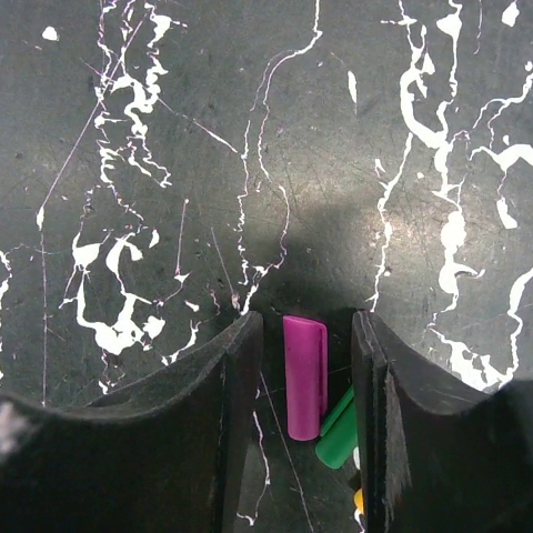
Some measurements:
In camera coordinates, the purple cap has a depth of six inches.
